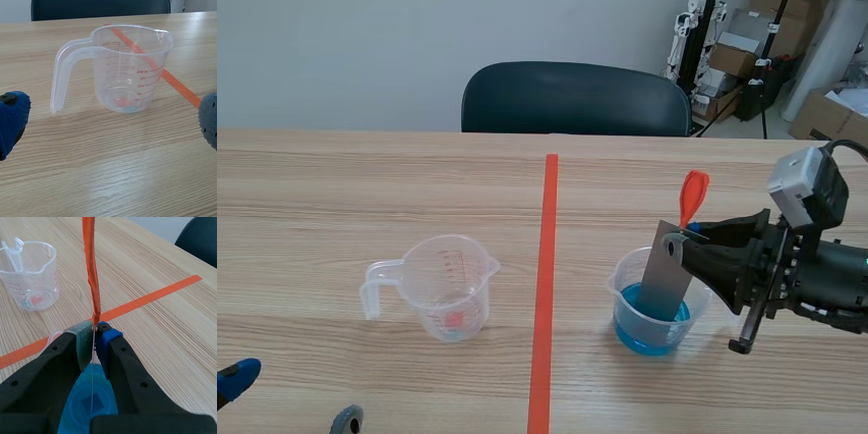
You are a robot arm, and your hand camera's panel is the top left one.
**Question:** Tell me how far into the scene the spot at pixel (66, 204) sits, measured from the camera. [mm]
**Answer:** 176 mm.

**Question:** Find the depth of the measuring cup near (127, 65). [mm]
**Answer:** 216 mm.

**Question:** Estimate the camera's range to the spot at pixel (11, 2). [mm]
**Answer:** 979 mm.

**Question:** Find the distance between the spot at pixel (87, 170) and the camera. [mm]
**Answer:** 203 mm.

